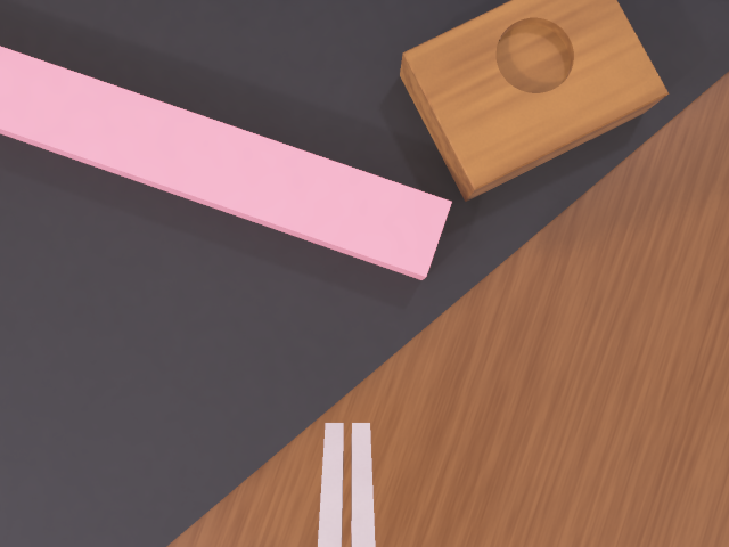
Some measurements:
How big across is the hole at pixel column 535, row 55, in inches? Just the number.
1.0
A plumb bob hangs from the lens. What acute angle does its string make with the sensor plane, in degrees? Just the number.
85
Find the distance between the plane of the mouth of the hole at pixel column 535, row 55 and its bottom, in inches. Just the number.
0.2
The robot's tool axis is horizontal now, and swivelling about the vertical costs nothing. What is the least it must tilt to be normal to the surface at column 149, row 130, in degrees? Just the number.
90
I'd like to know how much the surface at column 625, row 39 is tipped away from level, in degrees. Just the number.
0
